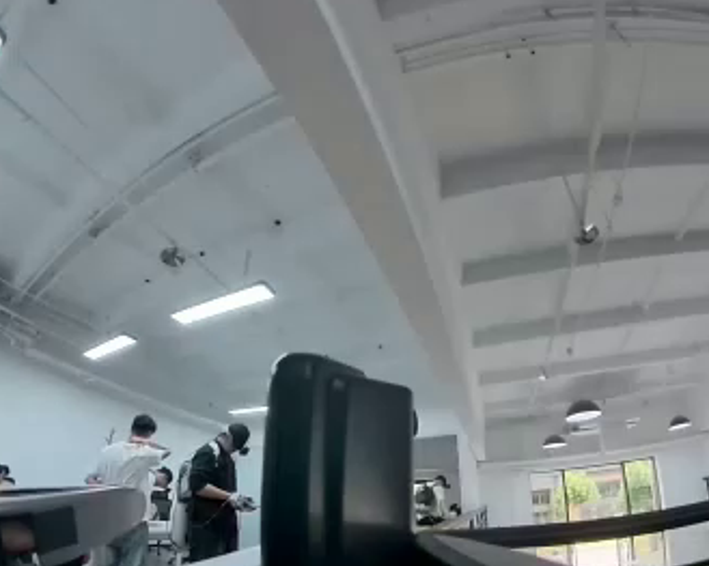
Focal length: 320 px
(1) How far is the surface at column 216, row 267 from the surface at column 87, row 293 in m? Tell me briefly.
Solution: About 2.27 metres apart.
(2) Where along the depth axis is the surface at column 216, row 267, counting from the camera in m? Tell me briefly.
Solution: About 4.05 metres.
(3) What depth does the camera see the surface at column 87, row 293 at in m? Answer in a sentence.
Solution: I'd say 4.23 metres.
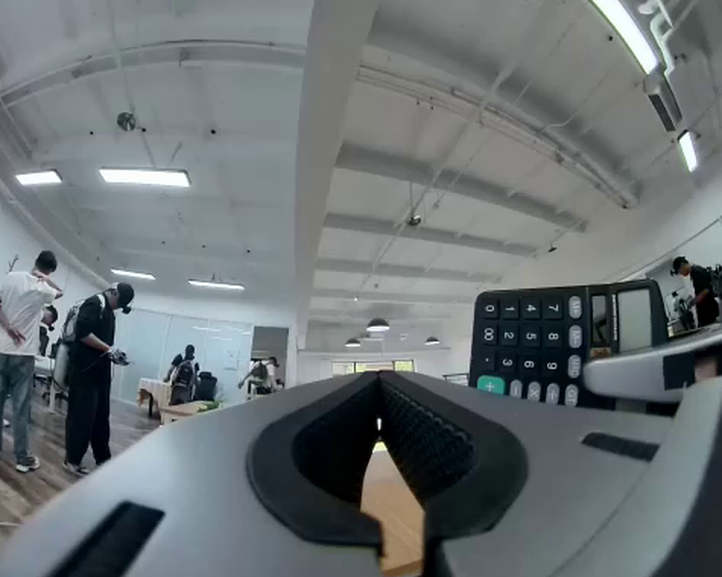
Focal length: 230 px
(4) How far is the surface at column 306, row 374 from the surface at column 561, row 271 in m? Tell me briefly.
Solution: About 7.36 metres apart.
(5) Where along the depth axis is the surface at column 289, row 266, counting from the camera in m? Tell me briefly.
Solution: About 5.72 metres.
(6) What depth does the camera see the surface at column 506, row 207 at in m? Answer in a sentence.
Solution: I'd say 3.34 metres.
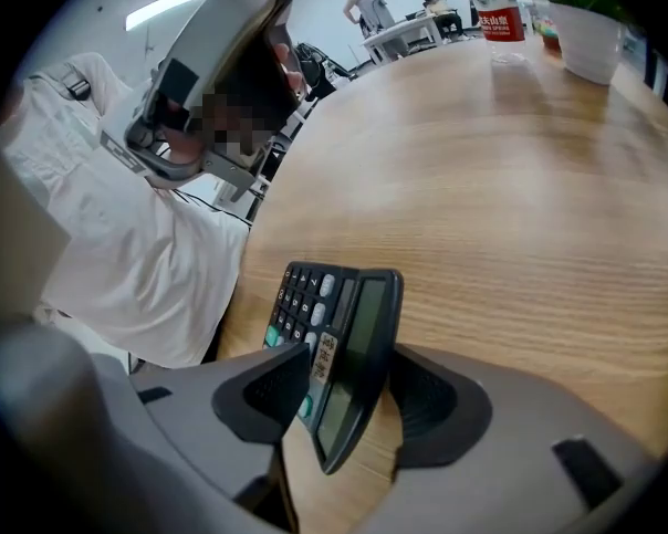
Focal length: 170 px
(7) How far is the surface at column 256, row 133 from the surface at column 209, row 331 in m? Tell me briefly.
Solution: About 0.44 metres apart.
(8) Where along the depth axis is the surface at column 209, row 331, counting from the camera in m? Tell me briefly.
Solution: About 0.36 metres.
(9) What depth does the camera see the surface at column 253, row 158 at in m? Answer in a sentence.
Solution: I'd say 0.14 metres.
